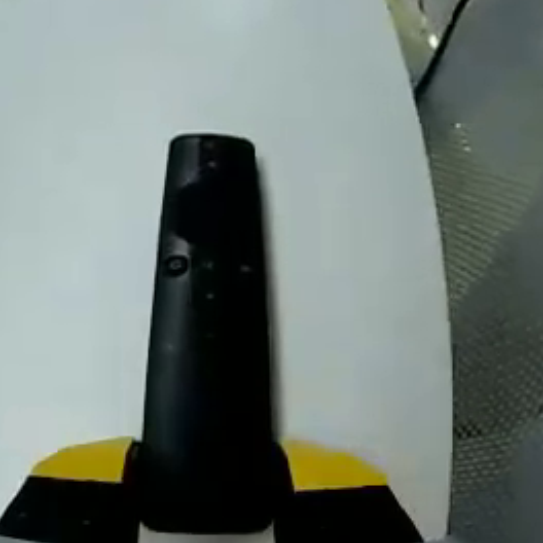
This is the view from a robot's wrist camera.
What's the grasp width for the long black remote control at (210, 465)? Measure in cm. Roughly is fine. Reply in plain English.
The physical width of the long black remote control at (210, 465) comes out to 3 centimeters.
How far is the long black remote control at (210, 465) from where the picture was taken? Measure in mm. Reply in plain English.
The camera is separated from the long black remote control at (210, 465) by 102 millimeters.
